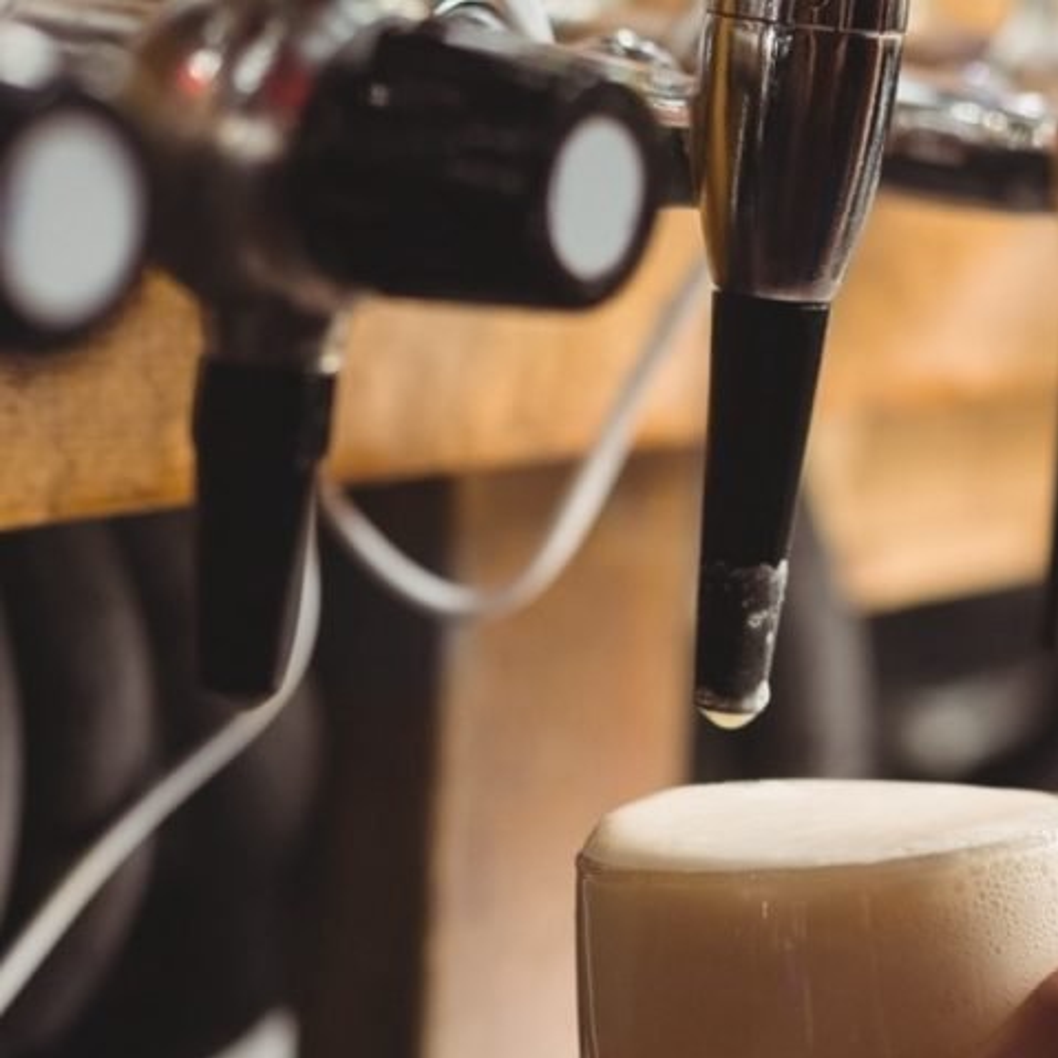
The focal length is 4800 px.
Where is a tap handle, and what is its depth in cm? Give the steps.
Position in the image: (473, 171)
Edge pixels: (297, 144), (654, 197)
Apparent size = √((654 - 297)² + (197 - 144)²) = 361 px
Actual size ≈ 5.4 cm
Distance from the camera = focal length × actual size / apparent size = 4800 × 5.4 / 361 = 71.8 cm
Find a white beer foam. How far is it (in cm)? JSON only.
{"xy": [827, 939], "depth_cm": 78.3}
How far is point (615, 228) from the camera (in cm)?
71.9
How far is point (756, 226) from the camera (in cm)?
72.8
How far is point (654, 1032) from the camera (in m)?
0.79
